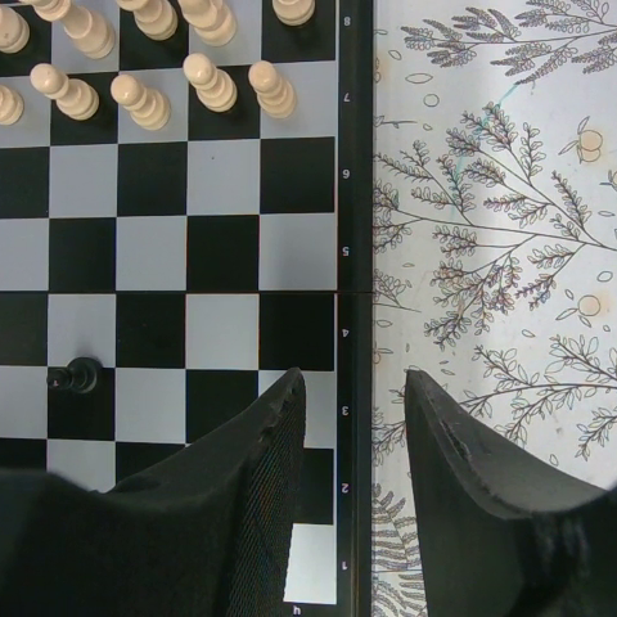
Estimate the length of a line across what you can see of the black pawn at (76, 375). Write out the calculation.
Real size ≈ 2.1 cm
Endpoints: (48, 375), (98, 375)
Size in the image = 98 - 48 = 50 px
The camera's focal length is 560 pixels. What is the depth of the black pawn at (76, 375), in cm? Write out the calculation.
Depth = focal length · real size / size in the image = 560 · 2.1 / 50 = 23.5 cm
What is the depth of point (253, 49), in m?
0.233
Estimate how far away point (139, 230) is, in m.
0.237
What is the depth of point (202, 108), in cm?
23.5
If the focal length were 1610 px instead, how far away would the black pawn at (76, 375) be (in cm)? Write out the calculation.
Depth = focal length · real size / size in the image = 1610 · 2.1 / 50 = 67.6 cm
